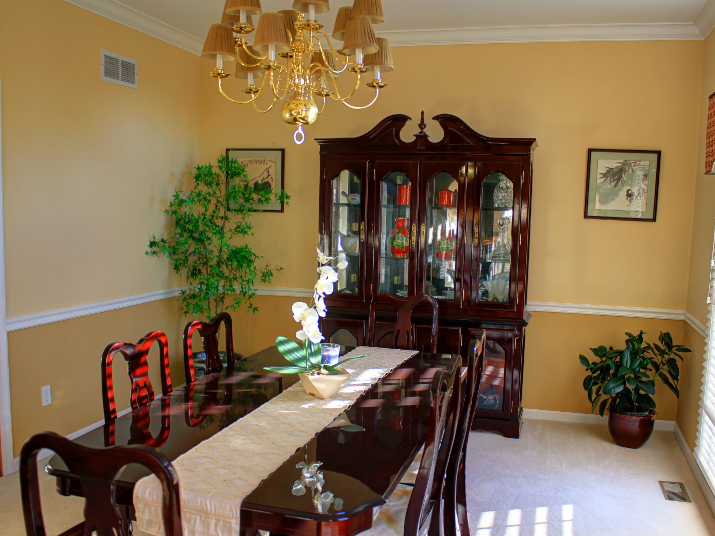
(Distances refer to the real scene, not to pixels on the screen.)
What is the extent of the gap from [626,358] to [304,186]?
8.47 ft

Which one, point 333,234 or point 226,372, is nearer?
point 226,372

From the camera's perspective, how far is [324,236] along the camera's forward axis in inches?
155

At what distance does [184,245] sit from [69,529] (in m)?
2.43

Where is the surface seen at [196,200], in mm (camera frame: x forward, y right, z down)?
(4233, -1190, -501)

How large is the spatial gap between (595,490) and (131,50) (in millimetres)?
3918

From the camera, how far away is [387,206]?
390 cm

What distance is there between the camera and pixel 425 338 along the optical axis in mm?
3886

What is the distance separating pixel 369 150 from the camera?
386 cm

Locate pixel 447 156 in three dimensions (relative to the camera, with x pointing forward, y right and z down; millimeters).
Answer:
(3753, 589, -735)

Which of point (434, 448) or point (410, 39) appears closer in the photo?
point (434, 448)

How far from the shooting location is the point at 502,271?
3.74 m

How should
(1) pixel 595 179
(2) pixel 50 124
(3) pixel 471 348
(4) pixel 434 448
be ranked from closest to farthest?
1. (4) pixel 434 448
2. (3) pixel 471 348
3. (2) pixel 50 124
4. (1) pixel 595 179

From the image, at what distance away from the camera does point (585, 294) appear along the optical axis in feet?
13.2

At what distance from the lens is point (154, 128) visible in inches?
161

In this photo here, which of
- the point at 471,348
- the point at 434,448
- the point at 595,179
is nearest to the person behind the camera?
the point at 434,448

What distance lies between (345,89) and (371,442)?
3.15 meters

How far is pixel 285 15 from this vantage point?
2266 mm

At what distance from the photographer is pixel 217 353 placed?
2.65 m

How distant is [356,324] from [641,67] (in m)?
2.60

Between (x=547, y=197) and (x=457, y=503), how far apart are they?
235 centimetres

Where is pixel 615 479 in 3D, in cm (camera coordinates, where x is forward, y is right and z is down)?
(318, 144, 118)

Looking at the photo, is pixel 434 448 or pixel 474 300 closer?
pixel 434 448
